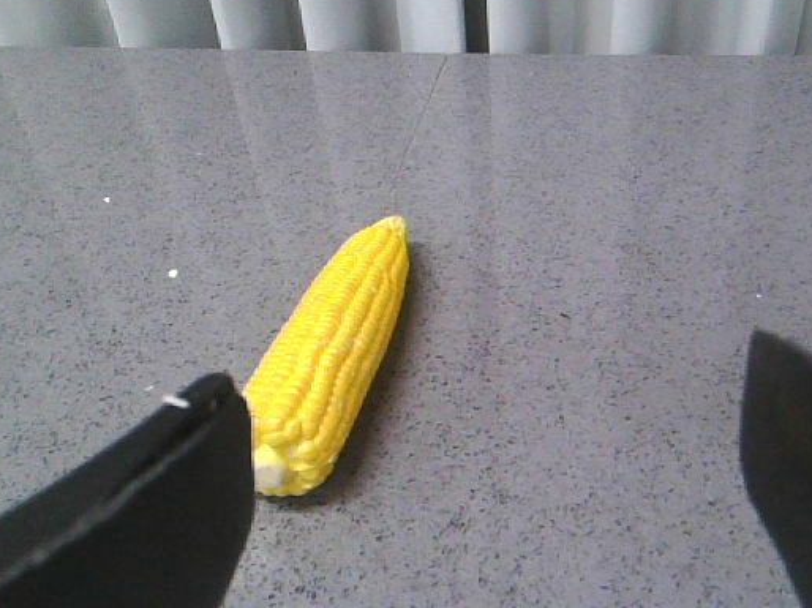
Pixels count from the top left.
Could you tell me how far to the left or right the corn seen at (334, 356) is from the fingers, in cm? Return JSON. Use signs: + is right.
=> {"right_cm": -7.0}
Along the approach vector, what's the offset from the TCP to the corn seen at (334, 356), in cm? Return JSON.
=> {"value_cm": 19.2}
